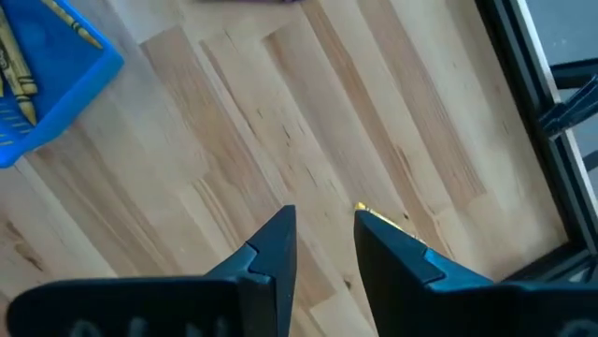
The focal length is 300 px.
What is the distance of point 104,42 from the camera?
192 millimetres

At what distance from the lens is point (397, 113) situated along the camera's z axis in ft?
0.917

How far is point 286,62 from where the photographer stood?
26.2cm

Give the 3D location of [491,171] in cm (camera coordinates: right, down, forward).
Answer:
(18.7, 0.3, 29.9)

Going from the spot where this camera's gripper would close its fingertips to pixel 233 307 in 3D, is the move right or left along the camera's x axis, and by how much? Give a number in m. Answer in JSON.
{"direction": "left", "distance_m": 0.019}

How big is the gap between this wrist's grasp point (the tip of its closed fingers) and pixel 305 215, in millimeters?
180

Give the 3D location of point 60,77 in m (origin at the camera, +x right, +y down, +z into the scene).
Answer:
(-0.197, -0.074, 0.242)

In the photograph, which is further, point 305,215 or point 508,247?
point 508,247

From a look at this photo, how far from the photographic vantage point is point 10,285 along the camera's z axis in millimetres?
268

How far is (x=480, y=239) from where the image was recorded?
311 millimetres

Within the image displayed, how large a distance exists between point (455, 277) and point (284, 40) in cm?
24.2

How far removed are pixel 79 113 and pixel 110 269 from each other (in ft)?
0.460

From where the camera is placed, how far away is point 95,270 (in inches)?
10.79

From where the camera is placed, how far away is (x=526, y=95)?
0.278m

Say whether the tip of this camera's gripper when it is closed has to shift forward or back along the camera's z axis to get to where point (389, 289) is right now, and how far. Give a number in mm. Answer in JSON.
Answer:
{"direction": "back", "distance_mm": 34}

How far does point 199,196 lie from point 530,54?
32.1 centimetres

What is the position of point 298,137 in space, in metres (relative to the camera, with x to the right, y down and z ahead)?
(-0.005, -0.029, 0.274)

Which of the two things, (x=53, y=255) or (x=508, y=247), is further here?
(x=508, y=247)

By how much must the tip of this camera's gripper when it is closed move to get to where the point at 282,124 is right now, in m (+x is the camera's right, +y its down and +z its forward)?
(-0.030, -0.058, 0.162)

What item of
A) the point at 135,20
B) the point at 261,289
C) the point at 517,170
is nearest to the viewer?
the point at 261,289

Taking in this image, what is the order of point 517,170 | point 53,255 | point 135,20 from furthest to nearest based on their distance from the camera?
point 517,170, point 53,255, point 135,20

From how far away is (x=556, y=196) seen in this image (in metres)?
0.308

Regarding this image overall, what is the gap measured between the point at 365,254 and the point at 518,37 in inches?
11.16

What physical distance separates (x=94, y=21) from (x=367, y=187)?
0.270 m

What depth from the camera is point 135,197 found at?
267mm

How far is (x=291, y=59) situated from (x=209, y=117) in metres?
0.087
